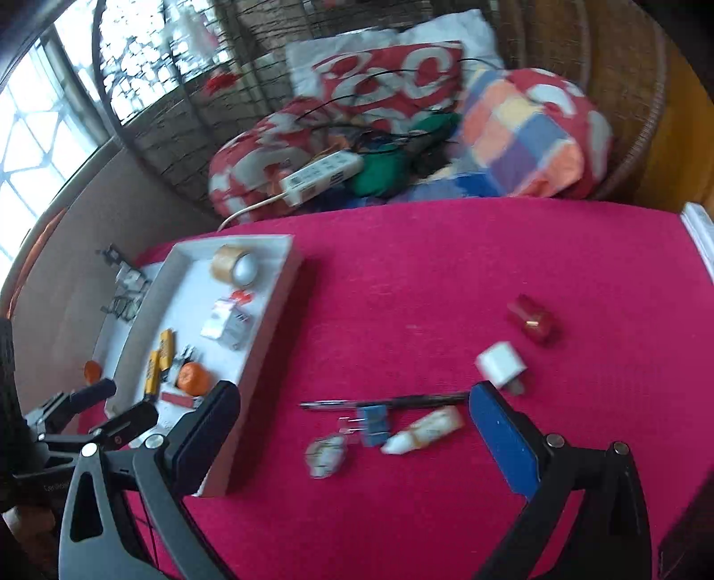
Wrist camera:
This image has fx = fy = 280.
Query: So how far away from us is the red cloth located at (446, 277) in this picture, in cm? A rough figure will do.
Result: 27 centimetres.
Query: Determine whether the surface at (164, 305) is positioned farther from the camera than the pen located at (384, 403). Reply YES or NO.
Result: YES.
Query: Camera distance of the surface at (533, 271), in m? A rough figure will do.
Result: 0.24 metres.
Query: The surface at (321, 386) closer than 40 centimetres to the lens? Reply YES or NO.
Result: YES.
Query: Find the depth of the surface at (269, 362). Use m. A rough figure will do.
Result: 0.27 metres.
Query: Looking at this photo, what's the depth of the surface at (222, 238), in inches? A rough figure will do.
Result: 14 inches.
